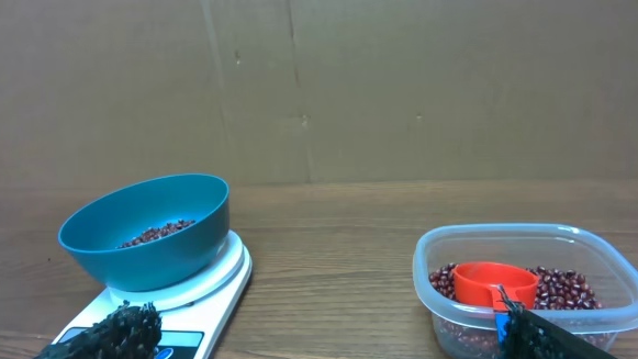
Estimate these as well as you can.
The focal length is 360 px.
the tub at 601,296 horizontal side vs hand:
Right
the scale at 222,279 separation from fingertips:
29.5 cm
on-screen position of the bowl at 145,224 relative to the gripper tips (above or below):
Above
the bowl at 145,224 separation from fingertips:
42.0 cm
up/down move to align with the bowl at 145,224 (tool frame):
Down by 14.5 cm
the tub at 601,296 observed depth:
28.5 cm
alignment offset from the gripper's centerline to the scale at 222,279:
Left by 11.5 cm and down by 15.7 cm
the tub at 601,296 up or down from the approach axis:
Down
